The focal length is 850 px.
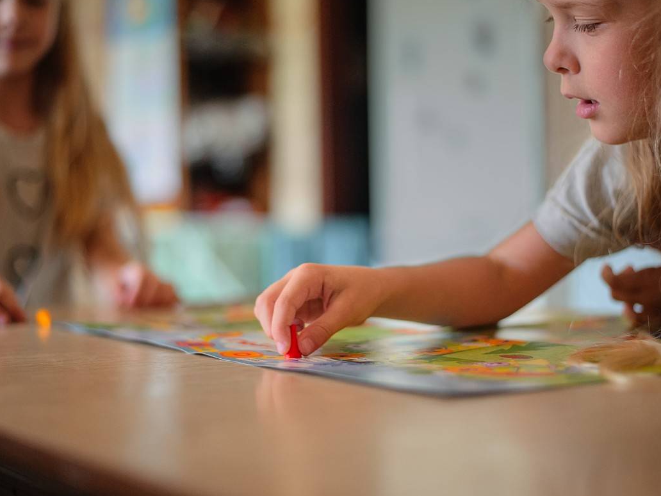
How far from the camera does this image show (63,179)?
4.74 ft

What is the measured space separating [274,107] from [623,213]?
2.90 meters

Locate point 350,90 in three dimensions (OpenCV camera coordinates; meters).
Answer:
(0.08, -0.65, 3.50)

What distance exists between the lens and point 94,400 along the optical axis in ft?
1.52

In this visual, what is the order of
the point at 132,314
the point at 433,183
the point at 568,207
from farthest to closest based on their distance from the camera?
the point at 433,183
the point at 132,314
the point at 568,207

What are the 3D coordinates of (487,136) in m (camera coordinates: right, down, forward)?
(0.54, -0.39, 2.94)

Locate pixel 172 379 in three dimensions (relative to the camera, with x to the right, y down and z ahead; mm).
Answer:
(-99, 83, 532)

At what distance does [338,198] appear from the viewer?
3.49 metres

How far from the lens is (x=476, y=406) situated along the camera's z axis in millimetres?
435

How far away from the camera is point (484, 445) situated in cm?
36

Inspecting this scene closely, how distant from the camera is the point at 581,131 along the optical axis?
0.88 m

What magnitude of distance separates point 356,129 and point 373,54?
0.33m

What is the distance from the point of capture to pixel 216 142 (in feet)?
11.6

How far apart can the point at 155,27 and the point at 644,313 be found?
290 cm

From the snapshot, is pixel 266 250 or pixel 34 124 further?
pixel 266 250

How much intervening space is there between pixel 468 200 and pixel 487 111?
1.05 feet

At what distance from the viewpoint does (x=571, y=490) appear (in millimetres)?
295

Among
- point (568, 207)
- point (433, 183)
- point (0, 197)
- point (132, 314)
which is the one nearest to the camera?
point (568, 207)

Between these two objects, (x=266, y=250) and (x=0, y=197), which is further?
(x=266, y=250)

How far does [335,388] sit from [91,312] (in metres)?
0.72

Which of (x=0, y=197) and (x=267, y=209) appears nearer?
(x=0, y=197)

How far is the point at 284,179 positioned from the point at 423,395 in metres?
3.17

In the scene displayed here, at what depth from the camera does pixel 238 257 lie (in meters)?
3.39
